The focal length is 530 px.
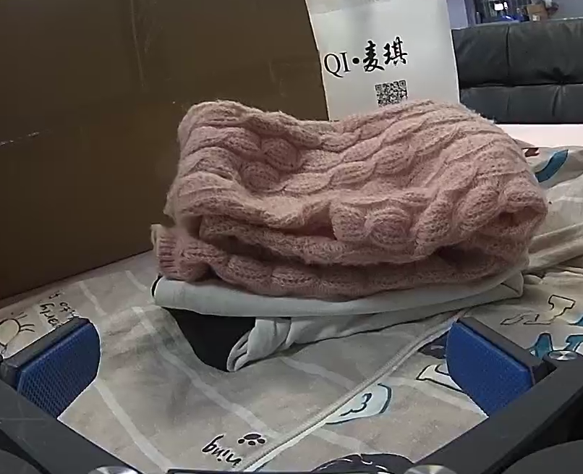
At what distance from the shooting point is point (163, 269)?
293 millimetres

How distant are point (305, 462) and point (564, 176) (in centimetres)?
33.8

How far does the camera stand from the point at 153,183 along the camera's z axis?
1.696ft

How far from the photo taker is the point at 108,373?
0.286m

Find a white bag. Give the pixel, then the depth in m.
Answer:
(389,51), 0.672 m

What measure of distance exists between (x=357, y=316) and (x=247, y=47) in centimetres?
35.9

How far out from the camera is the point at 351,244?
0.273 metres

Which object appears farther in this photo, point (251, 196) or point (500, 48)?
point (500, 48)

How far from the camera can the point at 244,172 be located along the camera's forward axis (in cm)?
30.3

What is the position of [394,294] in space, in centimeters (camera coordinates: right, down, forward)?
(5.6, 3.1, 29.0)

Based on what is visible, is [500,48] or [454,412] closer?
[454,412]

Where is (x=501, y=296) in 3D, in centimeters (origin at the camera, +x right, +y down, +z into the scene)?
(12.1, 3.5, 29.3)

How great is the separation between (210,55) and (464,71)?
4.717 ft

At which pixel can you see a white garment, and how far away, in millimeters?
(330,310), 288 millimeters

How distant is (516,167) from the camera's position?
264mm

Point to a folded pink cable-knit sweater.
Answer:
(352, 197)

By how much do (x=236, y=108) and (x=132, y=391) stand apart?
0.576 feet

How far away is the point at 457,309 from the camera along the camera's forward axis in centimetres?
29.4

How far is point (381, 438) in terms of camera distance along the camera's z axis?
0.204 metres

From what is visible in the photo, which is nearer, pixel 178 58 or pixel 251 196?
pixel 251 196
